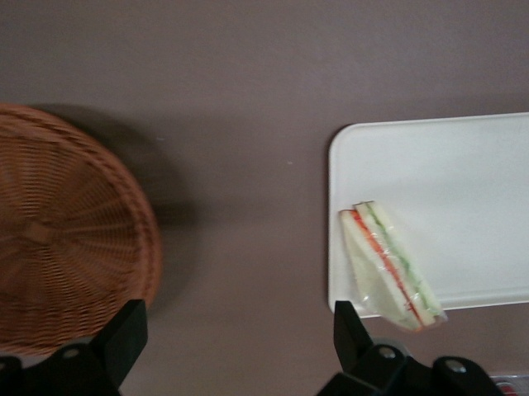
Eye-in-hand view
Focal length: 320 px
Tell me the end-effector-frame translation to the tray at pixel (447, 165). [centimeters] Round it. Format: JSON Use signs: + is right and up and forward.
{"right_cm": 23, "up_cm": 6, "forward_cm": 23}
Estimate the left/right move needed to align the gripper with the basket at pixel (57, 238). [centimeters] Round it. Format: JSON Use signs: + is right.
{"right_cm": -23}
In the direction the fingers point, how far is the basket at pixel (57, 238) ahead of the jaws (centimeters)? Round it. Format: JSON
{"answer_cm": 21}
